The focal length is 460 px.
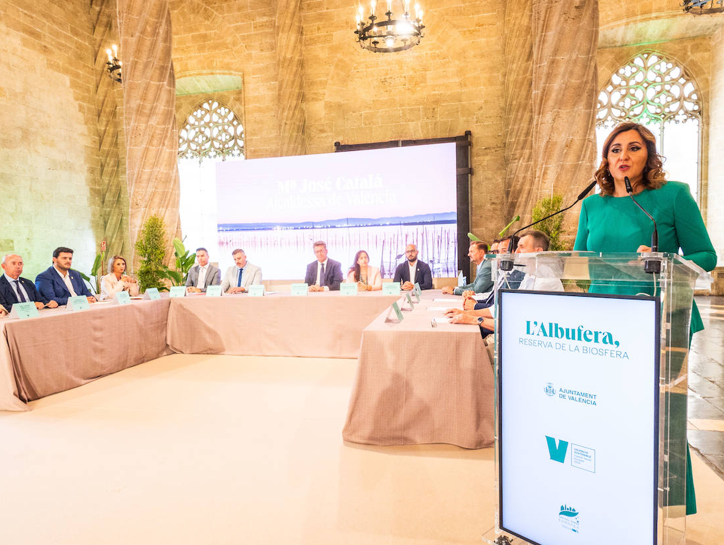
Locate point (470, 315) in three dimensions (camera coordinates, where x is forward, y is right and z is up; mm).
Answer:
(2747, 631, -254)

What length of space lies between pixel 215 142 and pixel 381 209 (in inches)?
240

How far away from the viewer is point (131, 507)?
200 cm

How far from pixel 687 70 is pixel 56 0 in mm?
13893

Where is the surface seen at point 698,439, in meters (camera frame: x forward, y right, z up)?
(2.77, 1.96, -0.98)

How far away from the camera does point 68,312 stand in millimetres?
3833

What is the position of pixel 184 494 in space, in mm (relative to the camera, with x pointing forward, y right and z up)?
(2117, -823, -1029)

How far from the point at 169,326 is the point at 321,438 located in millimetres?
3048

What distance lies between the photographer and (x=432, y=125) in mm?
10106

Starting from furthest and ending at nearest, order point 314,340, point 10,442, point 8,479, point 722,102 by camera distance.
1. point 722,102
2. point 314,340
3. point 10,442
4. point 8,479

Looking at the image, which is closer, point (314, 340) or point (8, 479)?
point (8, 479)

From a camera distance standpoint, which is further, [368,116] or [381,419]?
[368,116]

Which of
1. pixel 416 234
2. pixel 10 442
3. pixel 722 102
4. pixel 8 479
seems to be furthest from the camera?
pixel 722 102

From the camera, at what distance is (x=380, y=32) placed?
25.5 feet

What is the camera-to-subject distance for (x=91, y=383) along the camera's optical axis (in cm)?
401

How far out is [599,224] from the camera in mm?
1735

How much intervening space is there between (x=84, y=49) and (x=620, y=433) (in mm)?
13176

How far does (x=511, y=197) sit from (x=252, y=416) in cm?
756

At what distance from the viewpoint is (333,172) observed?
8131 millimetres

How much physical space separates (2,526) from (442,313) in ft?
8.48

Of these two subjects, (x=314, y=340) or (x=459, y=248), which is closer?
(x=314, y=340)

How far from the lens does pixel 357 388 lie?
106 inches

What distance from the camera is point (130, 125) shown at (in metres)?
6.69
